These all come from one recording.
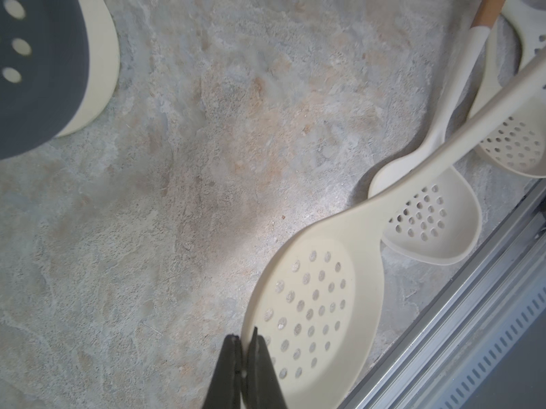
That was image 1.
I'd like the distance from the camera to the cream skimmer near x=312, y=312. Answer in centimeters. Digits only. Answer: 12.1
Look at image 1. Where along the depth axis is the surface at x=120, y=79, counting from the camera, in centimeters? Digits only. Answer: 18.9
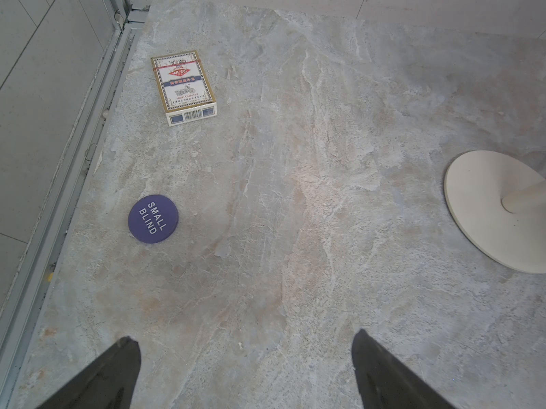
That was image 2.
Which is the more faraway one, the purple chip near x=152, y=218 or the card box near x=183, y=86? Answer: card box
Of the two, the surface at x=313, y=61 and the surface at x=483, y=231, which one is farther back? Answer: surface at x=313, y=61
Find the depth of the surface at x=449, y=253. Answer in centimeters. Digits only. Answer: 25.0
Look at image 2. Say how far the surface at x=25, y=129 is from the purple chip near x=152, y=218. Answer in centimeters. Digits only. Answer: 17.6
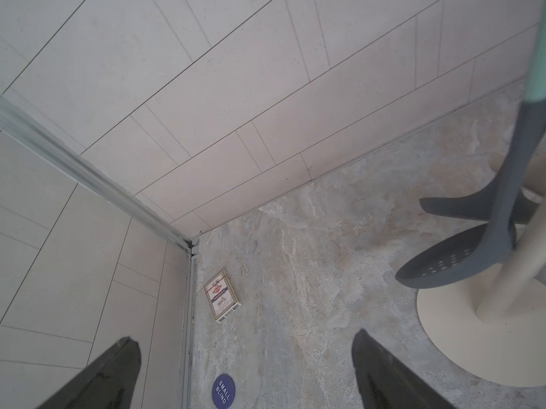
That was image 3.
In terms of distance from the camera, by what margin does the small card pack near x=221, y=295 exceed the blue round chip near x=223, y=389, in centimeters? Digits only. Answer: 8.5
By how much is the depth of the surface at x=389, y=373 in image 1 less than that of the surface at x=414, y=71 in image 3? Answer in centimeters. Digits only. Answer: 16.2
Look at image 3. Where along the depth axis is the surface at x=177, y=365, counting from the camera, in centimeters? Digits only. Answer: 47.7
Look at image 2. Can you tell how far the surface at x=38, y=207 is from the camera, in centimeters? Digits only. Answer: 23.6
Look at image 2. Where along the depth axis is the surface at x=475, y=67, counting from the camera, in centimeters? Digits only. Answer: 38.4
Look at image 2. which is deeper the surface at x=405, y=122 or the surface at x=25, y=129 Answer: surface at x=405, y=122
